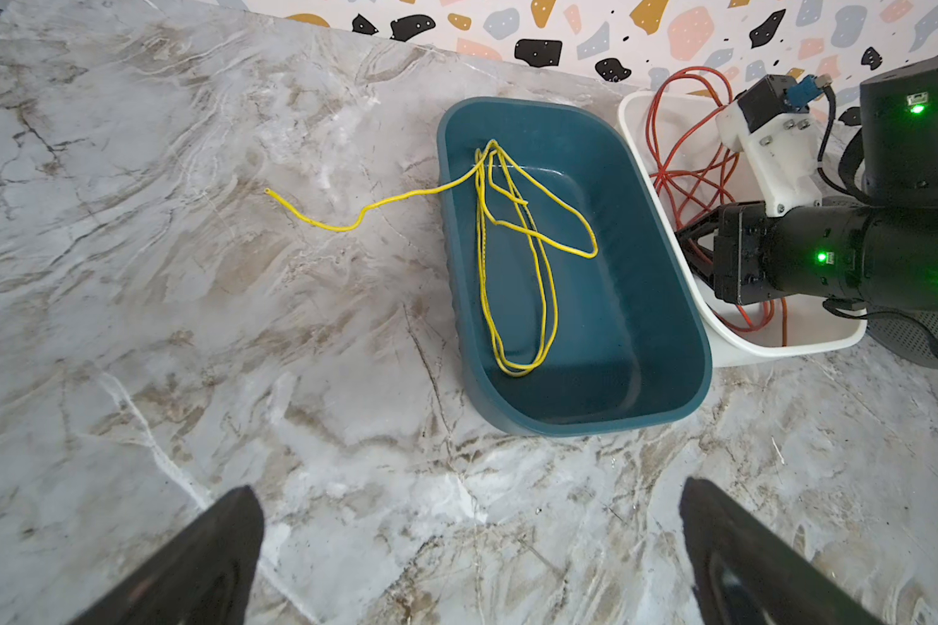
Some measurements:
Determine if the end effector, advanced 46 cm along its pointing direction, would still be short of the blue bin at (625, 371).
[a] No
[b] Yes
[a] No
Looking at this frame, should the TCP go left to align with the blue bin?
[a] No
[b] Yes
[a] No
